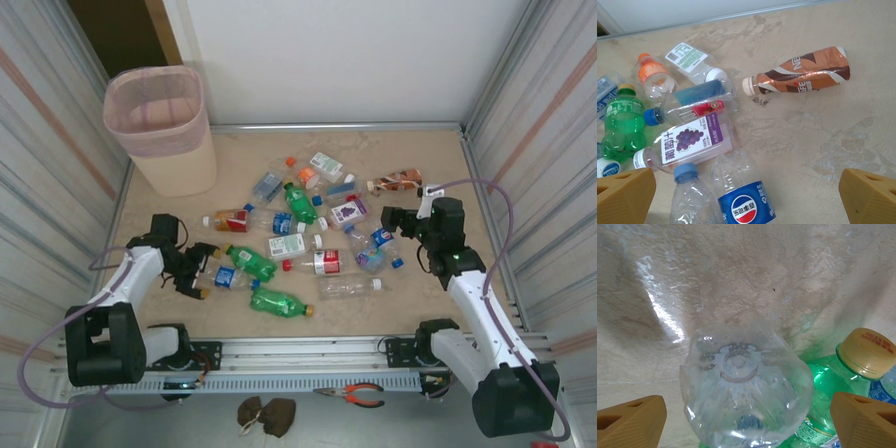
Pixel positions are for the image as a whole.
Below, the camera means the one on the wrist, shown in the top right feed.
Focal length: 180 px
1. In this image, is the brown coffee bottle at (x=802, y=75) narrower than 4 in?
yes
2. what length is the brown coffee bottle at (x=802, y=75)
6.4 in
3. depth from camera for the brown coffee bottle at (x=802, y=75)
10.7 in
